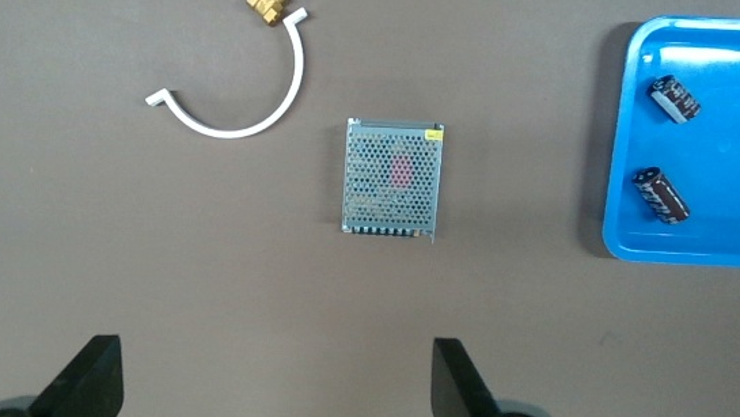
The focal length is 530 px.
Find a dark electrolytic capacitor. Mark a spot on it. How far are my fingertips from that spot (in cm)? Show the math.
Where the fingertips would meet: pixel (276, 366), depth ≈ 16.4 cm
Dark electrolytic capacitor: pixel (672, 209), depth ≈ 56.3 cm
Forward = object depth − fingertip depth = 56.3 − 16.4 = 39.9 cm
Right of the fingertips ≈ 40.2 cm
Down from the fingertips ≈ -1.6 cm
Total distance = √(forward² + right² + down²) = √(39.9² + 40.2² + (-1.6)²) = 56.7 cm
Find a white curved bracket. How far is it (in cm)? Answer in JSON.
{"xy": [162, 97], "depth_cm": 57.0}
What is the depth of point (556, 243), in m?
0.607
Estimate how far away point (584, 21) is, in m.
0.568
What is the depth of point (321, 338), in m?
0.634
